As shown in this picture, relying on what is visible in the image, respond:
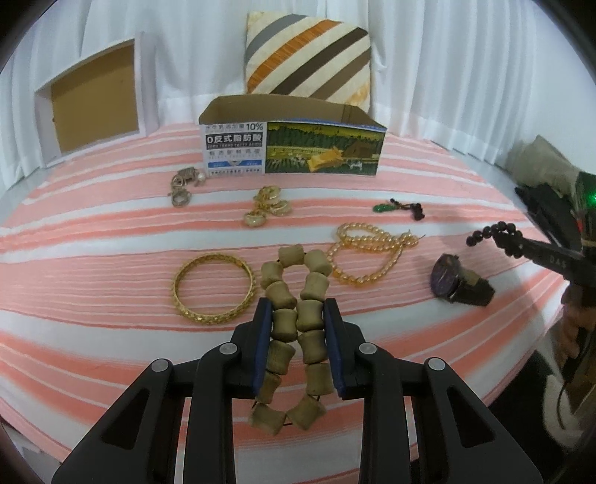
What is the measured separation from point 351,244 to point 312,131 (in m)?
0.172

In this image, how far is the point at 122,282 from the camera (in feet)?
0.514

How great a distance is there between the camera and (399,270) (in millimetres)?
201

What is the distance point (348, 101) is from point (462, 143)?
63.8 cm

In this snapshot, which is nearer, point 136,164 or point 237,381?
point 237,381

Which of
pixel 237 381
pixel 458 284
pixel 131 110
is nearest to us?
pixel 237 381

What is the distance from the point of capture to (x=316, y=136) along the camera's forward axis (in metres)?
0.293

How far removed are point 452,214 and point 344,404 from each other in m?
0.327

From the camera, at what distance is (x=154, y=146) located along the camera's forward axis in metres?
0.416

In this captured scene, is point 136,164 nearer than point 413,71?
Yes

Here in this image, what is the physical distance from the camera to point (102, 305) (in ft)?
0.445

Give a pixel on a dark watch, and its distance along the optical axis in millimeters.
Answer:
[460,283], 153 millimeters

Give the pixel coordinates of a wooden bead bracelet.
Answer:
[294, 298]

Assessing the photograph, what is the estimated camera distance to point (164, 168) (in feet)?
1.070

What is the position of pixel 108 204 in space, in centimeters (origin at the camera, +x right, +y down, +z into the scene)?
(-26.4, -5.9, 24.1)

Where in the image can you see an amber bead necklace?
(367, 255)

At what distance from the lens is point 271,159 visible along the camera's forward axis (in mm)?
305

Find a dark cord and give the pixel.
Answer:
(399,209)

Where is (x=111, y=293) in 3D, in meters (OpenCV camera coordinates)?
(-0.156, 0.041, 0.146)

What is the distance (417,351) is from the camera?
13.8 cm

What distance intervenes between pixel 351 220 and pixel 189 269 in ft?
0.586

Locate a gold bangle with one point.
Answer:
(214, 289)

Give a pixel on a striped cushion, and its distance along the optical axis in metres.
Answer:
(309, 60), 0.479 metres
